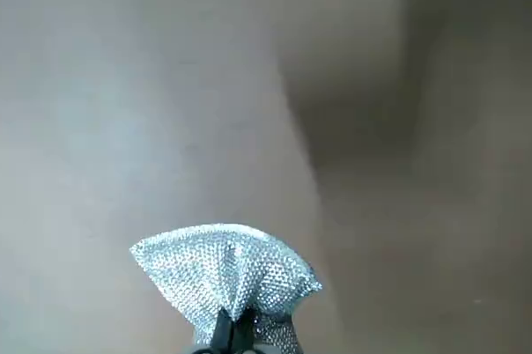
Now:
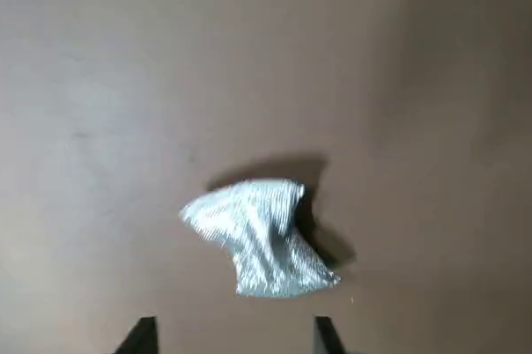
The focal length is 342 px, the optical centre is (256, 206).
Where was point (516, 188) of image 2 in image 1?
out of view
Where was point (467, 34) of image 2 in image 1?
out of view
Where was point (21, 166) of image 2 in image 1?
[125, 188]
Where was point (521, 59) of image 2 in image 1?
out of view
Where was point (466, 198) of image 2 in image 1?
out of view
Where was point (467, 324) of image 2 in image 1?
out of view
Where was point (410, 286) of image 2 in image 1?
out of view
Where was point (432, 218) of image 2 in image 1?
out of view
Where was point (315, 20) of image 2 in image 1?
out of view
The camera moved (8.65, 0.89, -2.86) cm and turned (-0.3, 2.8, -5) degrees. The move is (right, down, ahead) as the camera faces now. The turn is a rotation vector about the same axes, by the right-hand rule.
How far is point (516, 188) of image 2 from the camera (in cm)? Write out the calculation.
Match in image 1: out of view, so can't triangulate
Depth ≈ 24.5 cm
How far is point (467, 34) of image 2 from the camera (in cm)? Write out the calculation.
Match in image 1: out of view, so can't triangulate
Depth ≈ 19.4 cm
